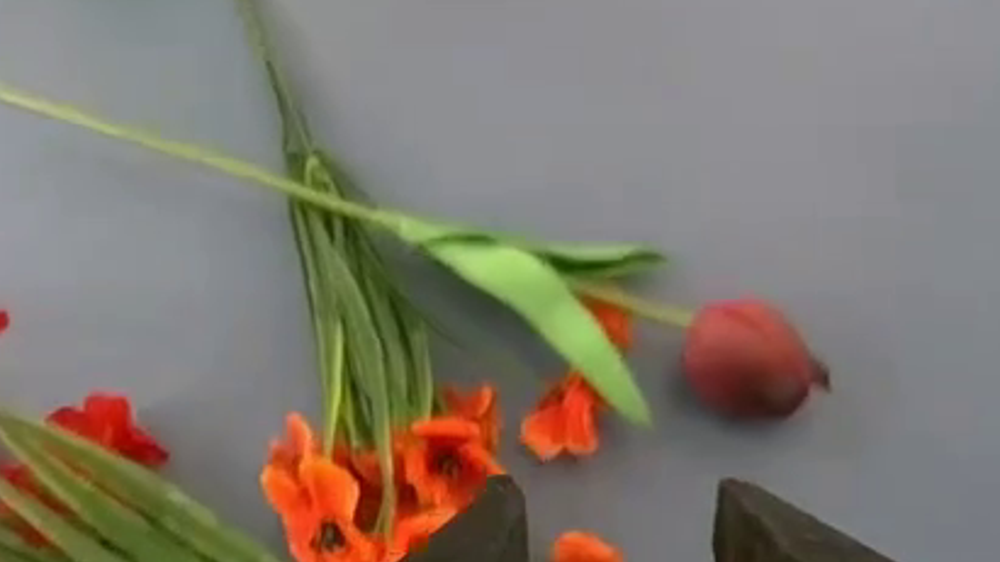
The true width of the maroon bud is 3.6 cm.
